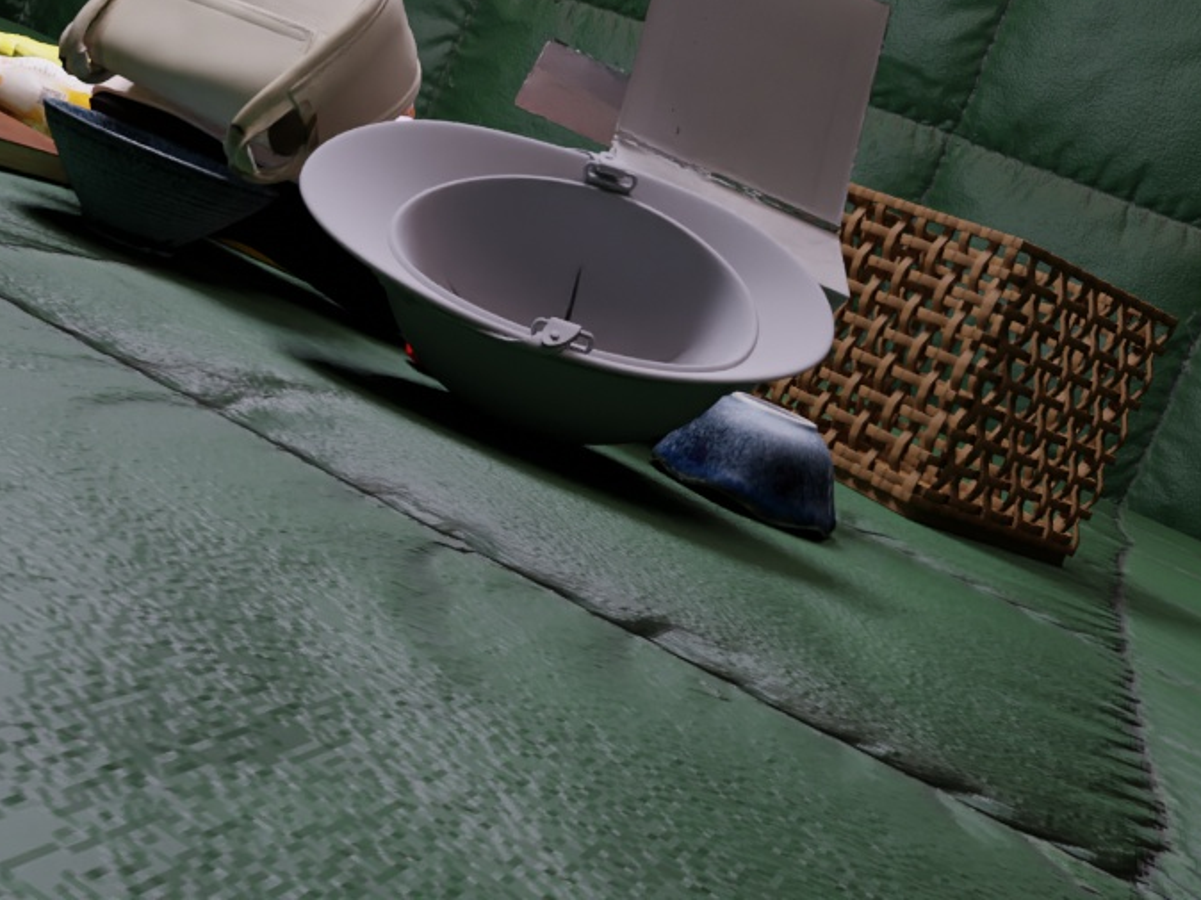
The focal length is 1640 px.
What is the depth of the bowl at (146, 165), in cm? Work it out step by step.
Endpoints: (44, 105), (274, 196)
Real size ≈ 13.7 cm
Size in pixels = √((274 − 44)² + (196 − 105)²) = 247 px
Distance from the camera = focal length × real size / size in pixels = 1640 × 13.7 / 247 = 91.0 cm
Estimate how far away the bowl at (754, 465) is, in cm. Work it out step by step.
Endpoints: (653, 447), (835, 528)
Real size ≈ 11.0 cm
Size in pixels = √((835 − 653)² + (528 − 447)²) = 199 px
Distance from the camera = focal length × real size / size in pixels = 1640 × 11.0 / 199 = 90.7 cm
